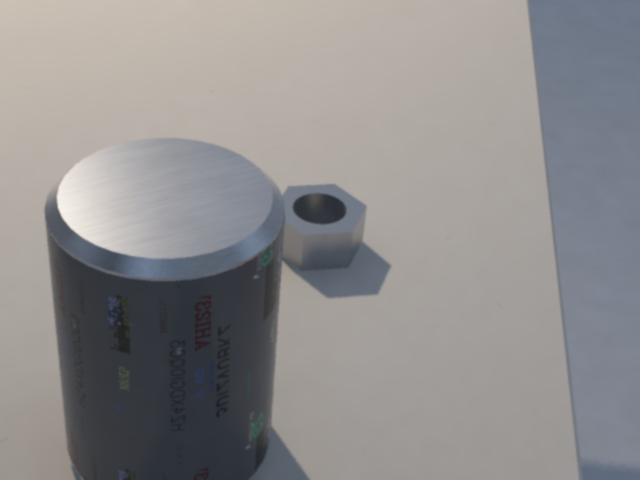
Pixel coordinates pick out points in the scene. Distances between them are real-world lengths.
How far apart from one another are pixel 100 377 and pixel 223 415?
0.042 metres

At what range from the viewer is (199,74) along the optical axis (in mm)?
627

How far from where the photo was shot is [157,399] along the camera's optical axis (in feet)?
1.099

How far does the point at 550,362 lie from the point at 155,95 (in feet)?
0.909

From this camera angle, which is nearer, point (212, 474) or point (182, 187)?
point (182, 187)

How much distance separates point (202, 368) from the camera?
331mm

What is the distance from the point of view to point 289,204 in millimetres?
491

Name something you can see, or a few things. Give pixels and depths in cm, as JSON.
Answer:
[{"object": "nut", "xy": [322, 239], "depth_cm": 47.7}]

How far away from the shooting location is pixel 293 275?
0.482 metres

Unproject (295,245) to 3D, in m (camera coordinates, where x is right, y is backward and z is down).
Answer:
(-0.011, -0.481, 0.002)

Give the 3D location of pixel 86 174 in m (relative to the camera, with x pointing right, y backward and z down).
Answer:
(-0.073, -0.339, -0.021)

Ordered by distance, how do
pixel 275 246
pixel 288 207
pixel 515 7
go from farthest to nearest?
pixel 515 7, pixel 288 207, pixel 275 246

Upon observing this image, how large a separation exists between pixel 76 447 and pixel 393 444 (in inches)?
4.60

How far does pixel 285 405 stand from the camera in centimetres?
41.7

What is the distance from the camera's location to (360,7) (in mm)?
718

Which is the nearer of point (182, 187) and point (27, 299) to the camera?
point (182, 187)

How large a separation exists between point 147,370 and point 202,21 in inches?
15.69

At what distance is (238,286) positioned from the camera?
320mm
